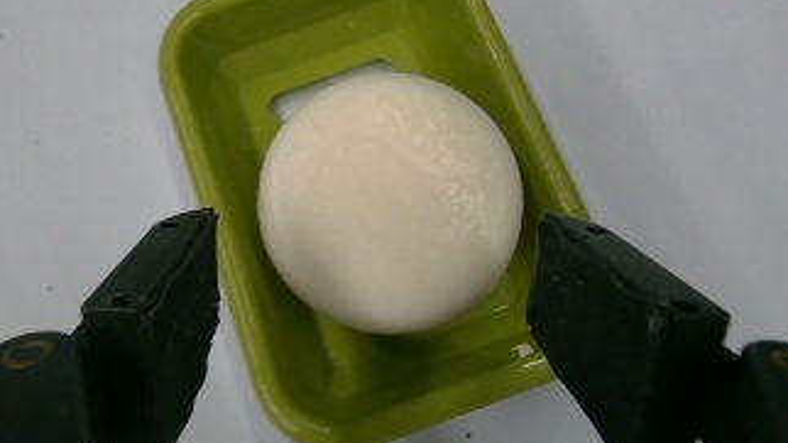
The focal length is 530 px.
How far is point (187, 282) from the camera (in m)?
0.079
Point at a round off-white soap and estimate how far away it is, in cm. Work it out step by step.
Pixel: (387, 199)
Endpoints: (263, 168), (518, 238)
Apparent span = √((518 - 263)² + (238 - 168)²) = 264 px
Physical span ≈ 6.2 cm
Distance = focal length · physical span / apparent span = 530 · 6.2 / 264 = 12.4 cm
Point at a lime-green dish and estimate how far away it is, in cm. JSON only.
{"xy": [199, 59], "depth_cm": 15.6}
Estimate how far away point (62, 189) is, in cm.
18.0
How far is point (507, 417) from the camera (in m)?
0.155
